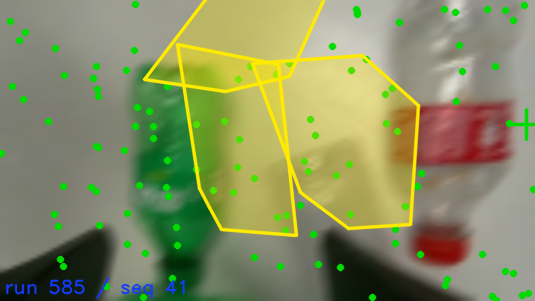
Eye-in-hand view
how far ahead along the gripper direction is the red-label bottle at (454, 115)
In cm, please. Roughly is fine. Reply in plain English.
The red-label bottle at (454, 115): 8 centimetres.

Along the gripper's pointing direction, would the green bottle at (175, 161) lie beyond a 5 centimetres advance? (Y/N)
Y

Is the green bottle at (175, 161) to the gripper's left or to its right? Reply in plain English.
The answer is left.

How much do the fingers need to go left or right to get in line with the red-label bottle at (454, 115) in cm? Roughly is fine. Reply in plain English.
12 centimetres to the right to line up with the red-label bottle at (454, 115).

